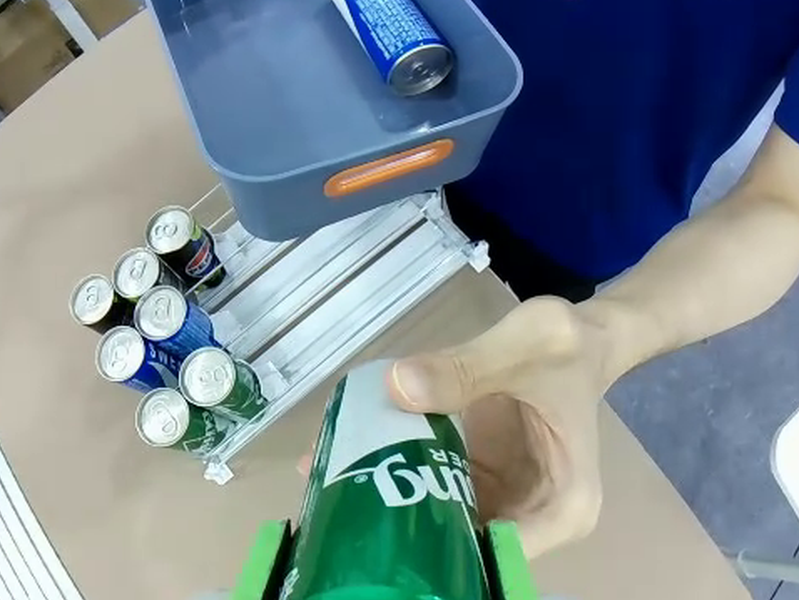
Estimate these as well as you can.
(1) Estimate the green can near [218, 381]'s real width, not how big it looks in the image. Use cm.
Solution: My estimate is 4.7 cm.
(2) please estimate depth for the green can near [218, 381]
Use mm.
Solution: Depth: 505 mm.
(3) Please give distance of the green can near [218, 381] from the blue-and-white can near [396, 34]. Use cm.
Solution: Best guess: 31.3 cm.
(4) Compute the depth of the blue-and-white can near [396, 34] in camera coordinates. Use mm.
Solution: About 359 mm from the camera.
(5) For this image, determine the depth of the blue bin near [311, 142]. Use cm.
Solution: Its depth is about 39.3 cm.
